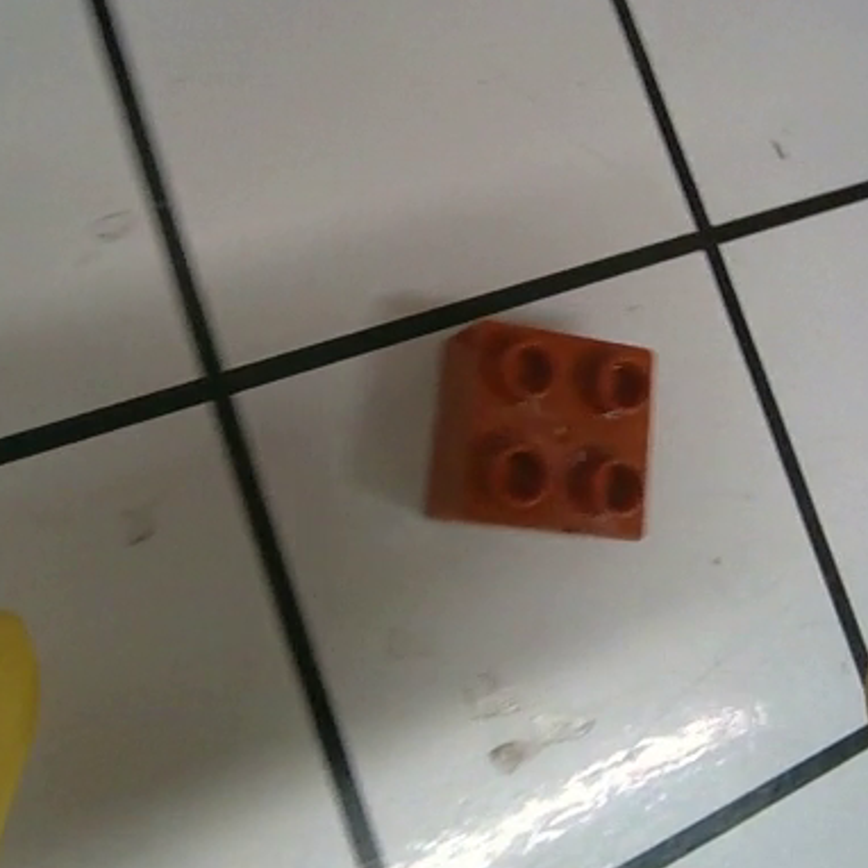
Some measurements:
### Check whether the single orange-brown lego lies right of the TCP.
[a] No [b] Yes
[b] Yes

### Going 4.8 in along the direction the fingers point: short of the single orange-brown lego still?
[a] Yes [b] No
[b] No

